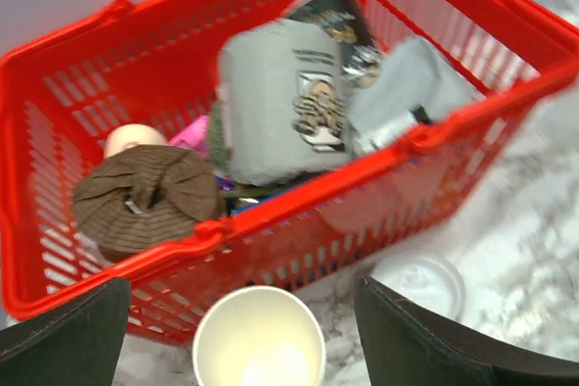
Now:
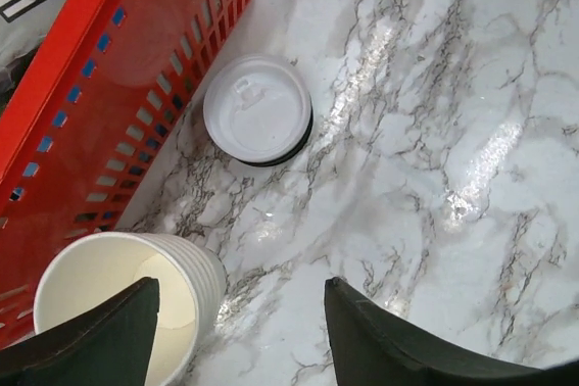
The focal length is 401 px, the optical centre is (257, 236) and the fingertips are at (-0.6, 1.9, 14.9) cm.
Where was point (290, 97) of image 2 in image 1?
[446, 299]
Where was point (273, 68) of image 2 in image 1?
[444, 272]
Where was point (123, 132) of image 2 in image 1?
[301, 253]
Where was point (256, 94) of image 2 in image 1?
[420, 282]
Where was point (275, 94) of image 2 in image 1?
[435, 290]
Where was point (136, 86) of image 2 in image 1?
[337, 229]
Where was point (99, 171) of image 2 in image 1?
[269, 269]
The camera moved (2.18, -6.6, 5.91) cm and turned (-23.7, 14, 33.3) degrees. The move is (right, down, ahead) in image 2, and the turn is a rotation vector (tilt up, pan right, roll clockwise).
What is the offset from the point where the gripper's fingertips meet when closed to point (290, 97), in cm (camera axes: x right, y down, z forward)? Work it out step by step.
Match in image 1: (446, 299)
Lens distortion: small
Corrected for the turn = (446, 299) rotated by (23.7, -14, -33.3) degrees = (305, 53)
Shift in y = 53 − 97 = -44 px
Pixels from centre = 53 − 236 = -183 px
Depth = (focal length × move down − pixels from centre × move ahead) / shift = (401 × (-6.6) − (-183) × 5.91) / (-44) = (-2646.6 − (-1081.53)) / (-44) = -1565.07 / (-44) = 35.6 cm
Right of the camera = (x − centre x) × depth / focal length = (290 − 257) × 35.6 / 401 = 2.9 cm
Down from the camera = (y − centre y) × depth / focal length = (97 − 236) × 35.6 / 401 = -12.3 cm
From the fingertips = (right, down, depth) − fingertips = (2.9, -12.3, 35.6) − (-0.6, 1.9, 14.9) = (3.5, -14.2, 20.7) cm
Would the fingertips close on that exact spot? no
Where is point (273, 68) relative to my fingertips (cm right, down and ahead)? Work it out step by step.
Match in image 1: (444, 272)
Lens distortion: small
Corrected for the turn = (444, 272) rotated by (23.7, -14, -33.3) degrees = (292, 28)
Shift in y = 28 − 68 = -40 px
Pixels from centre = 28 − 236 = -208 px
Depth = (focal length × move down − pixels from centre × move ahead) / shift = (401 × (-6.6) − (-208) × 5.91) / (-40) = (-2646.6 − (-1229.28)) / (-40) = -1417.32 / (-40) = 35.4 cm
Right of the camera = (x − centre x) × depth / focal length = (273 − 257) × 35.4 / 401 = 1.4 cm
Down from the camera = (y − centre y) × depth / focal length = (68 − 236) × 35.4 / 401 = -14.8 cm
From the fingertips = (right, down, depth) − fingertips = (1.4, -14.8, 35.4) − (-0.6, 1.9, 14.9) = (2.0, -16.7, 20.5) cm
Would the fingertips close on that exact spot? no
